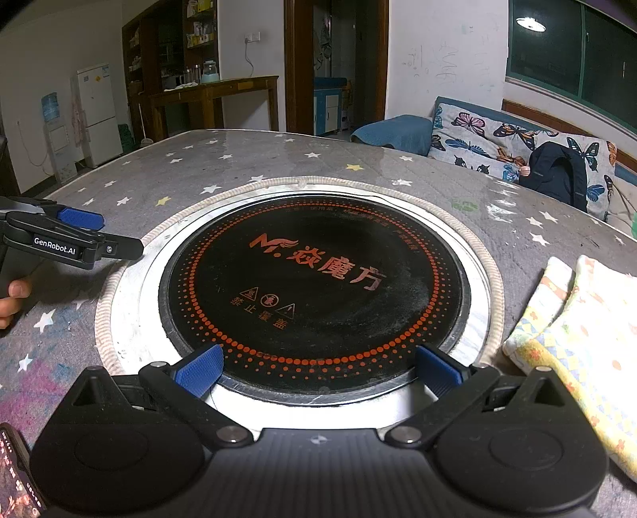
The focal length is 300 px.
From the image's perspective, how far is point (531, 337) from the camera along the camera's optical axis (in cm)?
13.9

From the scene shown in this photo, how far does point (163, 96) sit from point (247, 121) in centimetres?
81.8

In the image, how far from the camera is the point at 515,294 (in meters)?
0.18

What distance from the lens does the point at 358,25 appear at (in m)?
2.72

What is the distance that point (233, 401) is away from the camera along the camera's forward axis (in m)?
0.13

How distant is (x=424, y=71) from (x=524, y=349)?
1.85 metres

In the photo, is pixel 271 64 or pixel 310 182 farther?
pixel 271 64

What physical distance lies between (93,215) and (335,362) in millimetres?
275

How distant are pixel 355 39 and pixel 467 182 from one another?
12.784 ft

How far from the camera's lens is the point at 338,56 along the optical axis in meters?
3.00

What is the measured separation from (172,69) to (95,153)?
155.1 cm

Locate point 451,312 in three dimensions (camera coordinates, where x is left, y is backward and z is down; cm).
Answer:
(-8.2, -17.4, 2.2)

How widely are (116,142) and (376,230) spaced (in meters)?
4.36

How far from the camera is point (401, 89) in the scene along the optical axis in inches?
60.08

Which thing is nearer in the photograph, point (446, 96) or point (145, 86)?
point (446, 96)

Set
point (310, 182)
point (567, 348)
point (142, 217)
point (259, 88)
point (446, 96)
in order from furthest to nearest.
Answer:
1. point (259, 88)
2. point (446, 96)
3. point (310, 182)
4. point (142, 217)
5. point (567, 348)

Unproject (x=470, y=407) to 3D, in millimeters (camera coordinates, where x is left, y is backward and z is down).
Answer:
(-39, -65, 34)

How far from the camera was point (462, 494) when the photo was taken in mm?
36

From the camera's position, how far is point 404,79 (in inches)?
58.10

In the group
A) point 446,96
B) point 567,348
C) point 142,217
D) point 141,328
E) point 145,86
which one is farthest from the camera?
point 145,86

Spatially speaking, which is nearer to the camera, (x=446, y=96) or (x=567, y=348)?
(x=567, y=348)

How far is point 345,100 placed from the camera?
2.99m

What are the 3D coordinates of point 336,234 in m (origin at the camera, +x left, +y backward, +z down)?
(-0.012, -0.240, -0.035)
